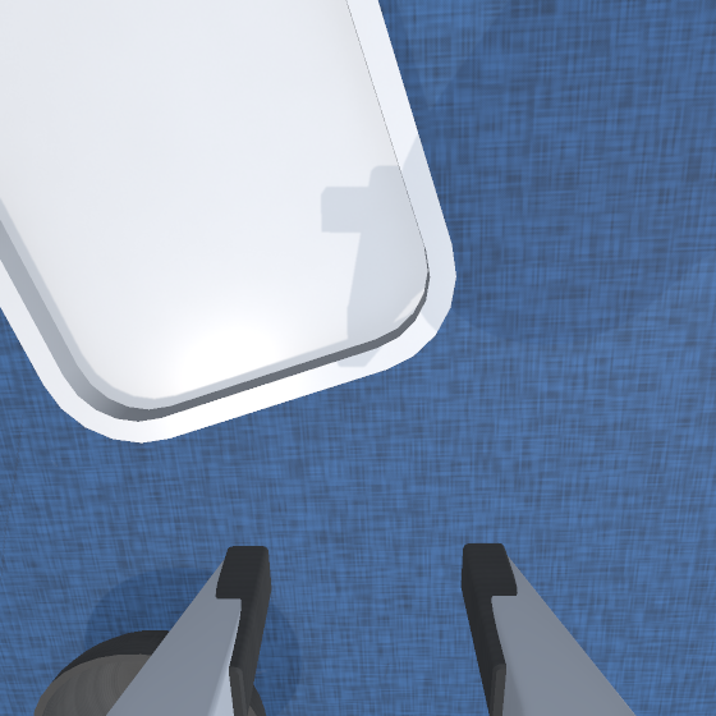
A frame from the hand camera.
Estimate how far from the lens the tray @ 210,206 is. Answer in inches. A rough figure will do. 7 inches.
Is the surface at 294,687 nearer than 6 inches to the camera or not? Nope.
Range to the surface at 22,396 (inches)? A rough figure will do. 8 inches.
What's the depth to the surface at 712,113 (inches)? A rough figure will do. 7 inches.
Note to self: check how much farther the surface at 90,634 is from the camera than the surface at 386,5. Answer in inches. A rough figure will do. 3 inches.
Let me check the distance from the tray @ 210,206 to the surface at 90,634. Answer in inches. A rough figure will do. 7 inches.
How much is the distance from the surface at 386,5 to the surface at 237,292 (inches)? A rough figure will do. 4 inches.
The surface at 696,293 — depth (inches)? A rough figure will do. 7 inches.
